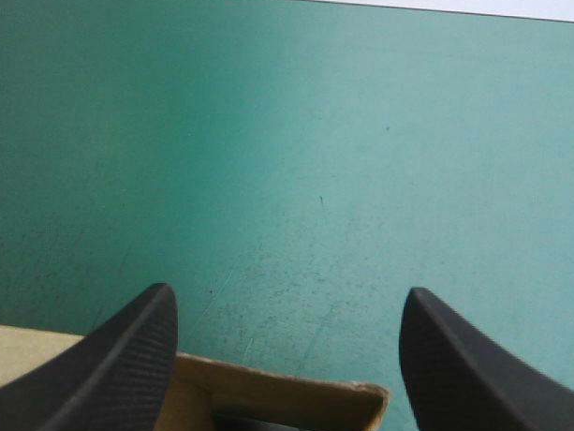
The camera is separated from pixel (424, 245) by 36.7 cm.
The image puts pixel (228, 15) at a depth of 47.3 cm.
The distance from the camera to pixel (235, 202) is 39.7 cm.
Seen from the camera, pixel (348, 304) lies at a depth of 35.7 cm.
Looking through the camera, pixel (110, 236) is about 39.5 cm away.
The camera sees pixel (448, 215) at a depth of 37.4 cm.
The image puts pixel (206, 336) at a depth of 35.8 cm.
